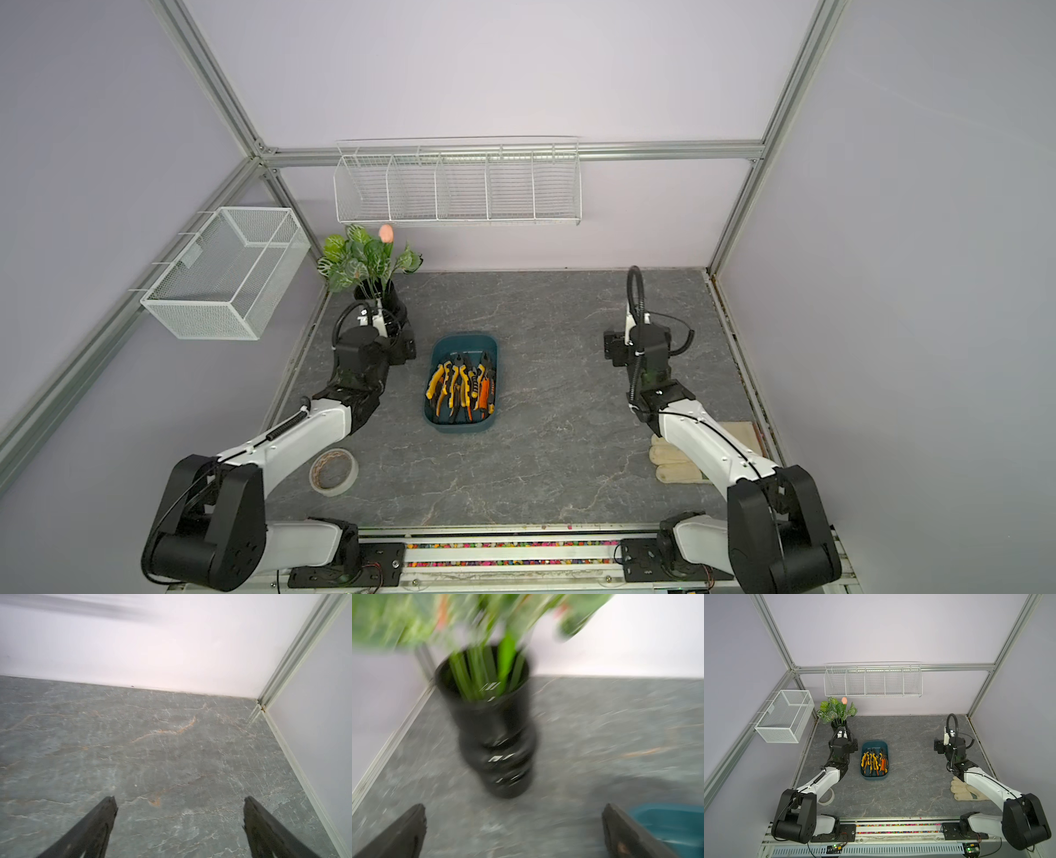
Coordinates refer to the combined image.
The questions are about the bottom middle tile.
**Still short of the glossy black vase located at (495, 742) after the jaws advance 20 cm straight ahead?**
No

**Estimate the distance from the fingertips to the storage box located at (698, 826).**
226 mm

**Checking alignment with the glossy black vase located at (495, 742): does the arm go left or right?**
Left

